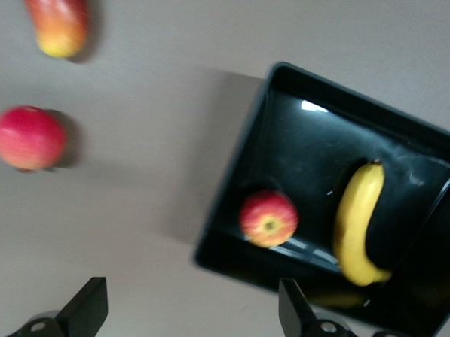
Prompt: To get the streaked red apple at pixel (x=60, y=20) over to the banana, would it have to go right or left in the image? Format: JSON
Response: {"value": "right"}

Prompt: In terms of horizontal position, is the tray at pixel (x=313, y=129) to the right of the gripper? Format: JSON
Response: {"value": true}

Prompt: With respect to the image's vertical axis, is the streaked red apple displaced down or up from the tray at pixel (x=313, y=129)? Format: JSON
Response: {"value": "up"}

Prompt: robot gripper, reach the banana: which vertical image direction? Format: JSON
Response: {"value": "up"}

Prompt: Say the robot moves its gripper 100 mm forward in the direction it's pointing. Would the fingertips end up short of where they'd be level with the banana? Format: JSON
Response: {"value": true}

